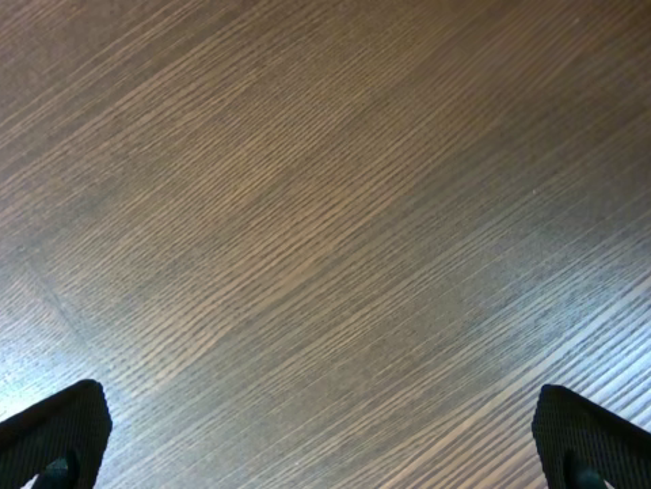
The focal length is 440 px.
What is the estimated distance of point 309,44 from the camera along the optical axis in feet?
0.815

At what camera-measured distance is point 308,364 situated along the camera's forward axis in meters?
0.247

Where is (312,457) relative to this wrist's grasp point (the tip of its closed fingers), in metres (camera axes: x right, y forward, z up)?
(-0.007, 0.152, -0.085)

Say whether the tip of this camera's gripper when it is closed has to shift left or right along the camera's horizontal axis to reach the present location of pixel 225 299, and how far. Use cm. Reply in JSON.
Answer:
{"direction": "left", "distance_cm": 5.5}

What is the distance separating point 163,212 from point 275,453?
14.9 centimetres

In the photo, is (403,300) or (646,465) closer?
(646,465)

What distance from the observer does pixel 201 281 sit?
0.246 metres

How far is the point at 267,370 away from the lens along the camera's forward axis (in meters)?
0.246

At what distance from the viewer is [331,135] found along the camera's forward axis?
24.8cm

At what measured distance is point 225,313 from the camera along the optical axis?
246 mm

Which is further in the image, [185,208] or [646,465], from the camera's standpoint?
[185,208]

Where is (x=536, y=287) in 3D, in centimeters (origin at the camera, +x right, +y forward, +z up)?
(12.0, 25.0, -2.4)

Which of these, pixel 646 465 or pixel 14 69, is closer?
pixel 646 465

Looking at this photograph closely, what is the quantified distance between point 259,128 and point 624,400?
0.851 ft

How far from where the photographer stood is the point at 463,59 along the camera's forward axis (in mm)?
250

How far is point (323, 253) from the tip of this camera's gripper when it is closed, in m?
0.155

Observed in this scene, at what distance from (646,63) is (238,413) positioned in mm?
308

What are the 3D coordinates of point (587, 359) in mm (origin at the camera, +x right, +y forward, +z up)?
(150, 251, -65)

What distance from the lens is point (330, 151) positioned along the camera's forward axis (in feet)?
0.813

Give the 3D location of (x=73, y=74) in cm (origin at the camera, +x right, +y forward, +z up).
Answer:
(-14.2, 24.5, 9.6)

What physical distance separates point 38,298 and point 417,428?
0.738ft

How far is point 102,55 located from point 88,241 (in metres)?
0.105

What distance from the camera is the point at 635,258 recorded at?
0.252 metres

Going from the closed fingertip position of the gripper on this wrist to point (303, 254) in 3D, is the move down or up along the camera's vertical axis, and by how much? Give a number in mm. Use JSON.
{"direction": "up", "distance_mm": 29}
